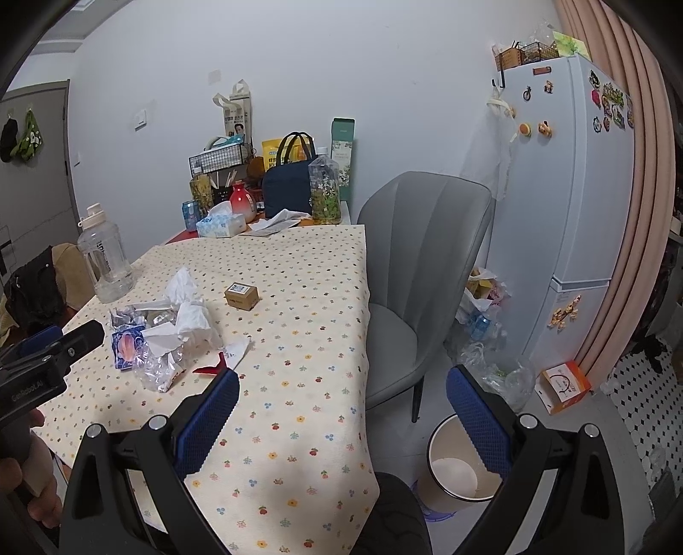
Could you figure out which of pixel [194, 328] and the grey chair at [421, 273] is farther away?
Looks like the grey chair at [421, 273].
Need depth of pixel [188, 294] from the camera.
That's 30.4 cm.
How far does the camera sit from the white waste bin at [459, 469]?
Roughly 58.0 cm from the viewpoint.
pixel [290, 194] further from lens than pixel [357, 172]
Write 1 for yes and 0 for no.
0
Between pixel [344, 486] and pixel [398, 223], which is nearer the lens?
Going with pixel [344, 486].
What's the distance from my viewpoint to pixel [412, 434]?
Its depth is about 89.7 cm.
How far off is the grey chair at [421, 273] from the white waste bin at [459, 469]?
Approximately 60.4 cm.
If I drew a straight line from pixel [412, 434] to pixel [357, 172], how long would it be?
Straight line: 110.7 cm.
